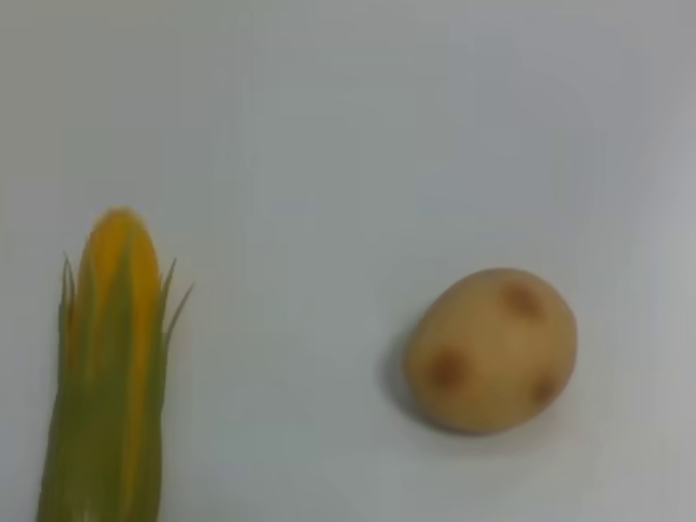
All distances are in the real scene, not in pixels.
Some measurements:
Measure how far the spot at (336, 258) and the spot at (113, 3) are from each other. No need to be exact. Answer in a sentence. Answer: The spot at (113, 3) lies at a distance from the spot at (336, 258) of about 25 cm.
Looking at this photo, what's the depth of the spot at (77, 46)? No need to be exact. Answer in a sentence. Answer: Looking through the camera, the spot at (77, 46) is about 60 cm away.
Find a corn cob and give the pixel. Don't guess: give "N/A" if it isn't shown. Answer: (104, 403)
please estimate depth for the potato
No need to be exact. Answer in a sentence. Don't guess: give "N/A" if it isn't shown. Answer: From the lens, the potato is about 39 cm away.
